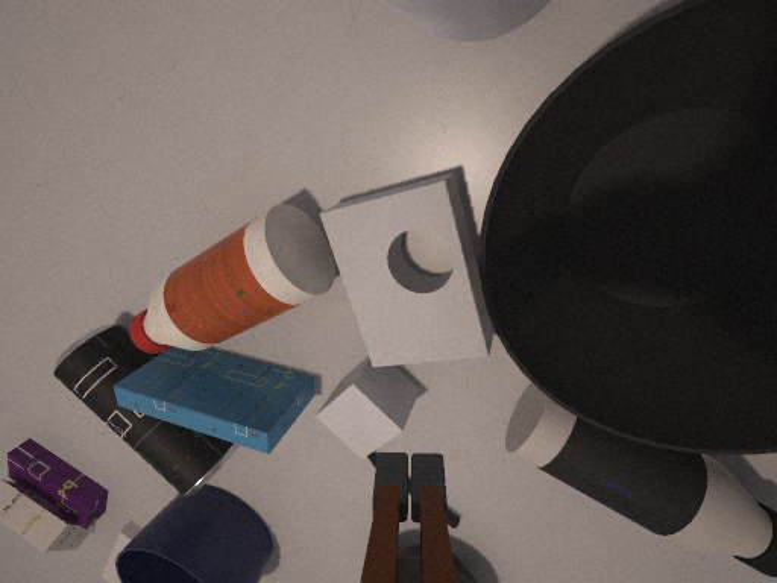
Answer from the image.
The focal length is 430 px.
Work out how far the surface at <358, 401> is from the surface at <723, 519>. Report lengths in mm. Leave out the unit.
178

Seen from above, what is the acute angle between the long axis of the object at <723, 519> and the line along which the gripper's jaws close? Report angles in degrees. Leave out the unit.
23

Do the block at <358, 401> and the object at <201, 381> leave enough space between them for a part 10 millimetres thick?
yes

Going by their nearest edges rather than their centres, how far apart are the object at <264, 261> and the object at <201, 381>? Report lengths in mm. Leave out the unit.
11

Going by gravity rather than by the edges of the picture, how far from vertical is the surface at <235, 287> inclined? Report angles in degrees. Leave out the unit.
90

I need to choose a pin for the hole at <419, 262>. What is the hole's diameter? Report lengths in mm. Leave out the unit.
33

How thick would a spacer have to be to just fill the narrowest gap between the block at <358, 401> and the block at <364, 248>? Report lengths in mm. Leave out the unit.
6

